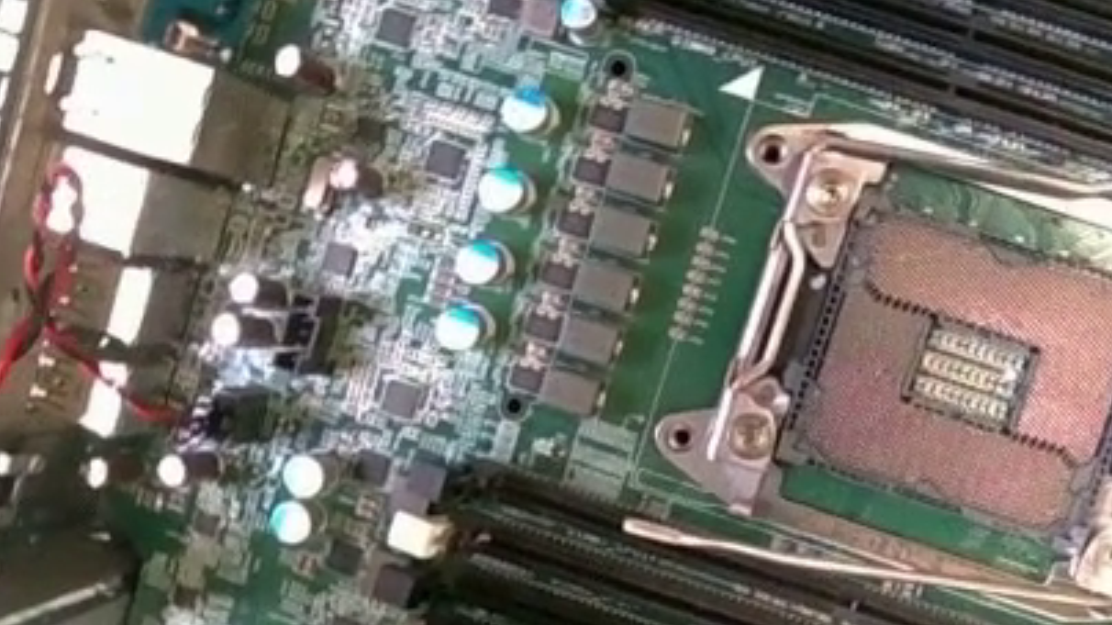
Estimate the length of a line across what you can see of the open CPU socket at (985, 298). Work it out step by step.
Physical span ≈ 6.2 cm
Endpoints: (938, 508), (1013, 178)
Span in pixels = sqrt((1013 - 938)^2 + (508 - 178)^2) = 338 px
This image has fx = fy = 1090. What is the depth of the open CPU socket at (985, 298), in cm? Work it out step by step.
Distance from the camera = focal length * physical span / span in pixels = 1090 * 6.2 / 338 = 20.0 cm
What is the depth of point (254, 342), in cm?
20.4
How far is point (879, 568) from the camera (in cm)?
18.9
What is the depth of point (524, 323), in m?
0.20
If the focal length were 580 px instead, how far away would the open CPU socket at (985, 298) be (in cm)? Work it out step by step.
Distance from the camera = focal length * physical span / span in pixels = 580 * 6.2 / 338 = 10.6 cm
